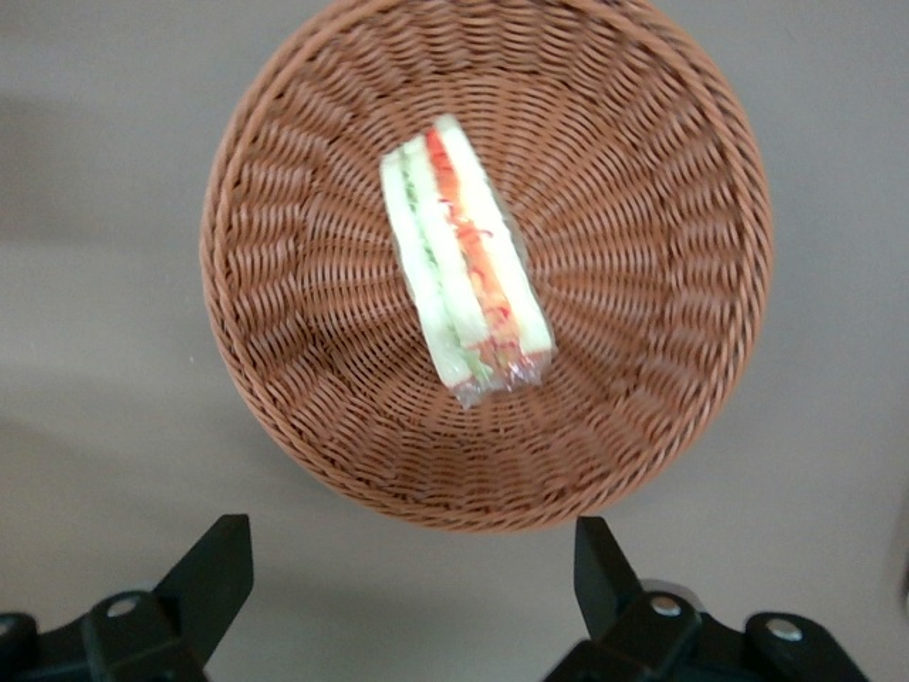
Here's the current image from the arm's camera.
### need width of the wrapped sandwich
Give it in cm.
5.0

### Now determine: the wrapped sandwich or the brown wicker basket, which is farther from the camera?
brown wicker basket

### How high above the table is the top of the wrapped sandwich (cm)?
13.0

